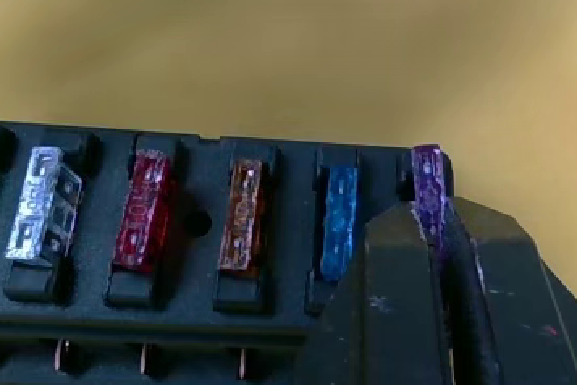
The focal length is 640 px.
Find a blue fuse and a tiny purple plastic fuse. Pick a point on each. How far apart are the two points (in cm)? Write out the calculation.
Blue fuse: at (340, 201), depth ≈ 11.8 cm
Tiny purple plastic fuse: at (427, 159), depth ≈ 10.8 cm
Offset across the image ≈ 1.7 cm
Depth offset = 11.8 - 10.8 = 1.0 cm
Distance = √(offset across the image² + depth offset²) = √(1.7² + 1.0²) = 2.0 cm
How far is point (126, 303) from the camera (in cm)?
10.9
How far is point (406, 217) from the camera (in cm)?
9.4
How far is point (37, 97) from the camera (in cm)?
15.4
